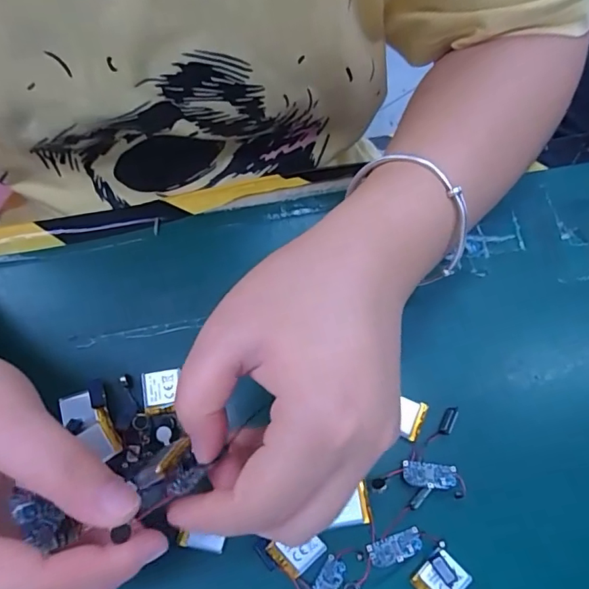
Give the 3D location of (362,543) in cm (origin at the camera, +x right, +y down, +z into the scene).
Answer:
(3.5, 12.8, 25.3)

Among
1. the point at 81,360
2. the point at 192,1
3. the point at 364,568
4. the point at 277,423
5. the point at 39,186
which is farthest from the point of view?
the point at 39,186

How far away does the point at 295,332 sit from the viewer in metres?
0.167

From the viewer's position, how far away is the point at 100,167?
12.80 inches

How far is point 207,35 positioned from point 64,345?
0.591ft

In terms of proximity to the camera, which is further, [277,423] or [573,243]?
[573,243]

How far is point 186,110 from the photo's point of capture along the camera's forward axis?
27.8cm

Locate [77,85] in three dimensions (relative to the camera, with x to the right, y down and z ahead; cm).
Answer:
(-11.0, -10.6, 25.1)

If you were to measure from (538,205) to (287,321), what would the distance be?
215 millimetres

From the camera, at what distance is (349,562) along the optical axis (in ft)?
0.820

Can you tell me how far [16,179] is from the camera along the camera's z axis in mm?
318

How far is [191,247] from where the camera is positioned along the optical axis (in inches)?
11.78

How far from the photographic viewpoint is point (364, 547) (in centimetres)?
25.2

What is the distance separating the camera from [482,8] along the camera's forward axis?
243mm

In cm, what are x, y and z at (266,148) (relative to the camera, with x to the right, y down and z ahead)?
(-2.0, -10.1, 34.1)

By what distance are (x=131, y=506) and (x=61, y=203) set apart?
239 mm

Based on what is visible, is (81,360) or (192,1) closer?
(192,1)

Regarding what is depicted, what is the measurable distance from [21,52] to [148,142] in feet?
0.296

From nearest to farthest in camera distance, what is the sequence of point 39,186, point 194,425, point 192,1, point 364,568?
1. point 194,425
2. point 192,1
3. point 364,568
4. point 39,186

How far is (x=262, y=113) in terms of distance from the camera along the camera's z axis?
283mm

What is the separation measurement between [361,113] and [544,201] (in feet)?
0.423

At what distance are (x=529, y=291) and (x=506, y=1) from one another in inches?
6.12

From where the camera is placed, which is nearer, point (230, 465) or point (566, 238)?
point (230, 465)
